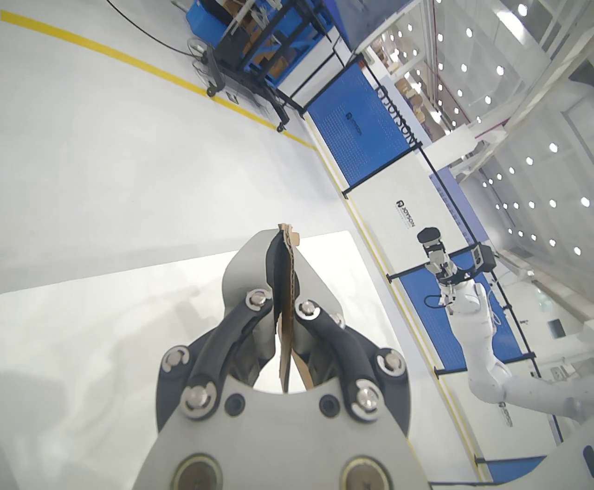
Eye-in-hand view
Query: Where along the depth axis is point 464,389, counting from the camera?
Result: 280.1 cm or so.
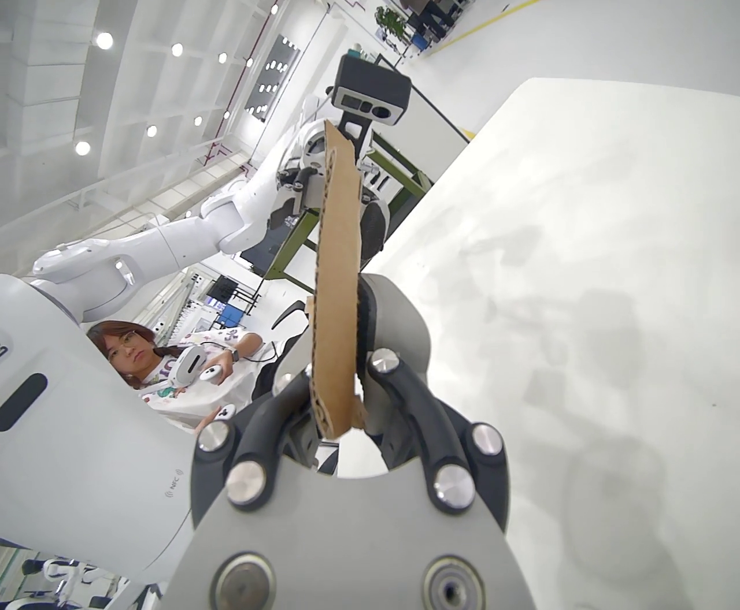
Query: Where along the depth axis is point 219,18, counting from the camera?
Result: 456.6 cm or so.
